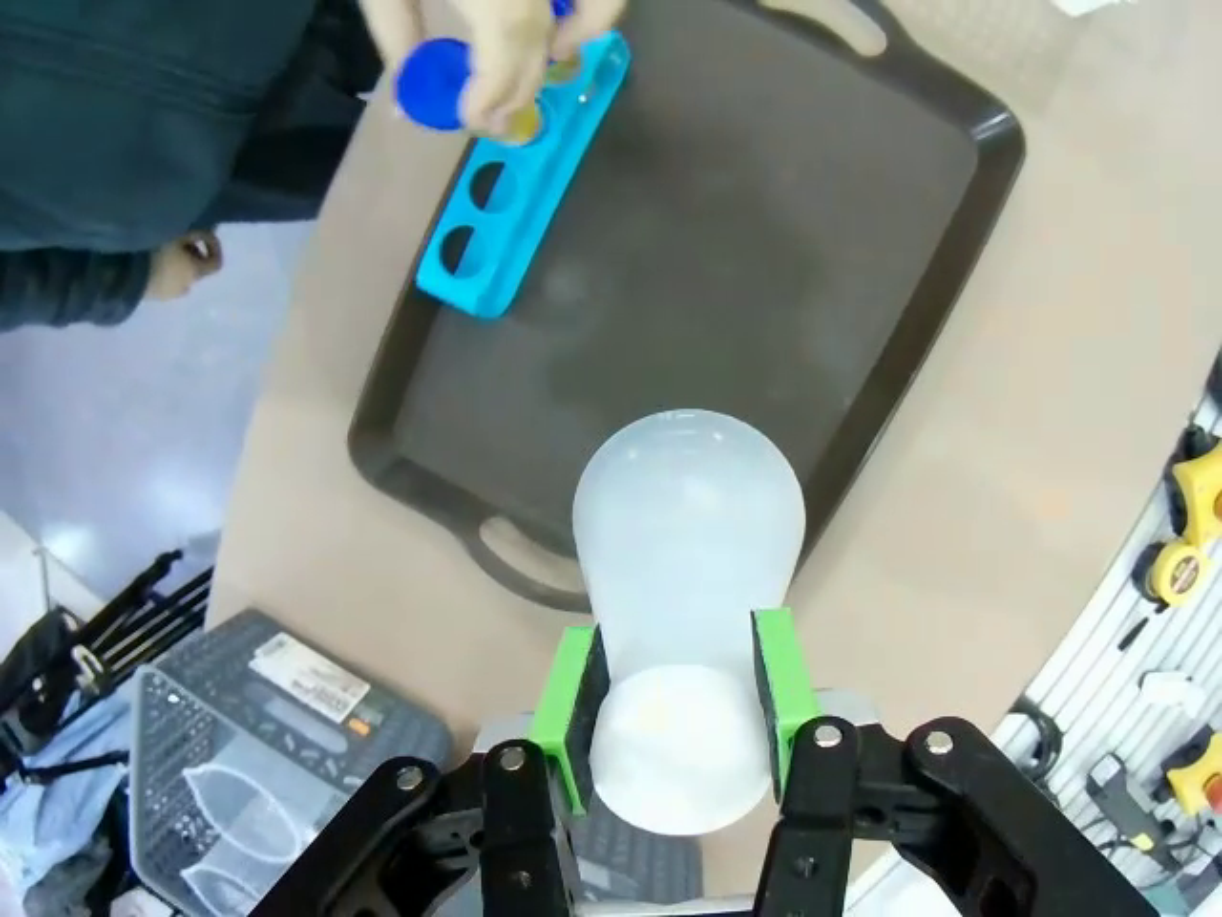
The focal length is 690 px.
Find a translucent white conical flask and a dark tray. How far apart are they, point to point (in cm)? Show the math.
Translucent white conical flask: pixel (690, 514), depth: about 19.2 cm
Dark tray: pixel (778, 211), depth: about 37.5 cm
Gap in the image plane: about 17.8 cm
Depth gap = 37.5 - 19.2 = 18.3 cm
Total distance = sqrt(gap in the image plane^2 + depth gap^2) = sqrt(17.8^2 + 18.3^2) = 25.5 cm
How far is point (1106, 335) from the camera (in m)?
0.369
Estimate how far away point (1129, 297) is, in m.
0.360
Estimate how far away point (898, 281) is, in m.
0.377
